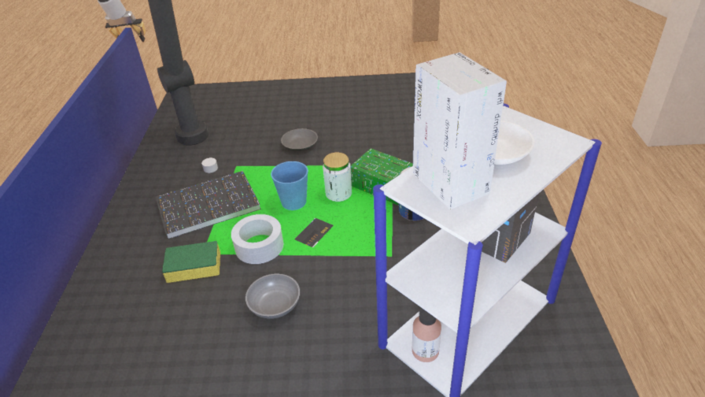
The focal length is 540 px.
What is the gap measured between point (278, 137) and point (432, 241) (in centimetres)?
77.0

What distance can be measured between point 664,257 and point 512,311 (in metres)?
1.39

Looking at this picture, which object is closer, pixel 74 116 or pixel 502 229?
pixel 502 229

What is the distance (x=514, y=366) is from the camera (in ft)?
3.15

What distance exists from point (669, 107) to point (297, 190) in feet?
6.82

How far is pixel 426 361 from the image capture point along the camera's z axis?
0.97 meters

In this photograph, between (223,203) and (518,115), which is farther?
(223,203)

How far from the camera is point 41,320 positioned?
1193mm

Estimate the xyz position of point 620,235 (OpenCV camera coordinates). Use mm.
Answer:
(1095, 153, 2197)

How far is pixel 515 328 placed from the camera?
3.336 feet

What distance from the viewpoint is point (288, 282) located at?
1.11 metres

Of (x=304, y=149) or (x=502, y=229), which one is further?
(x=304, y=149)

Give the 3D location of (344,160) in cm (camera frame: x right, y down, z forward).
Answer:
(-2.0, -9.1, 128.3)

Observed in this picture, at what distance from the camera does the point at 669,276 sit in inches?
79.61

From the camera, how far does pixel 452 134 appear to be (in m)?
0.66

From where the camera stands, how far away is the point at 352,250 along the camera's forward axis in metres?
1.20

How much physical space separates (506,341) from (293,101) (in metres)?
1.05

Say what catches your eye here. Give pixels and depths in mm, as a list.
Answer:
- box (456, 128): 643 mm
- card (314, 232): 1252 mm
- cup (293, 191): 1271 mm
- sponge (191, 261): 1149 mm
